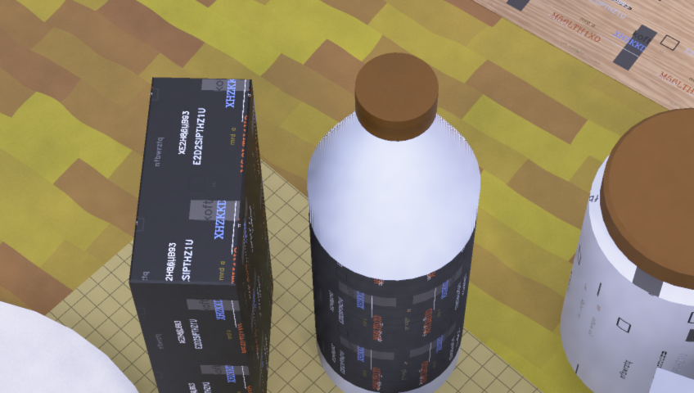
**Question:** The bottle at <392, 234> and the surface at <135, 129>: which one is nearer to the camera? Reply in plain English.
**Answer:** the bottle at <392, 234>

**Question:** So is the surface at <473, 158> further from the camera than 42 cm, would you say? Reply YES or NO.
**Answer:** YES.

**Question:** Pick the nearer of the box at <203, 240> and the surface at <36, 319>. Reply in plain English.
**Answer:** Pretty sure it's the box at <203, 240>.

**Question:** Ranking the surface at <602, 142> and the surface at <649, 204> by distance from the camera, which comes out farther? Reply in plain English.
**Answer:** The surface at <602, 142> is farther.

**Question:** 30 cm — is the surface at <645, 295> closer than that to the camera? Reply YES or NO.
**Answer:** NO.

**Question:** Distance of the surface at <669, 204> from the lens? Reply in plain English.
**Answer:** Somewhere near 63.0 cm.

